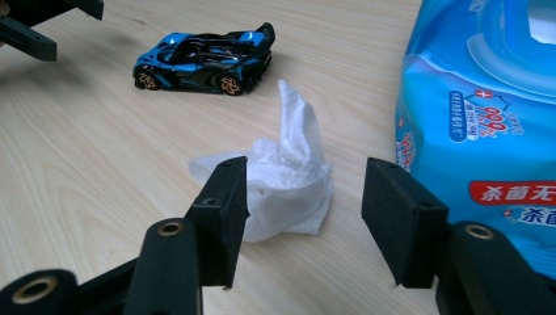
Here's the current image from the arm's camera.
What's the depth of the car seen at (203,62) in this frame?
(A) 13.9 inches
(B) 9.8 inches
B
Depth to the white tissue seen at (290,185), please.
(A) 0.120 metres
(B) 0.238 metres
A
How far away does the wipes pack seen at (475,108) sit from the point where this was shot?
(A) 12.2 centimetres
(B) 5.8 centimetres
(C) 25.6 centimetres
A
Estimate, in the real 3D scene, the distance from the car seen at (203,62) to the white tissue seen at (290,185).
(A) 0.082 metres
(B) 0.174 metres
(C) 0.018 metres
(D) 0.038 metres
B
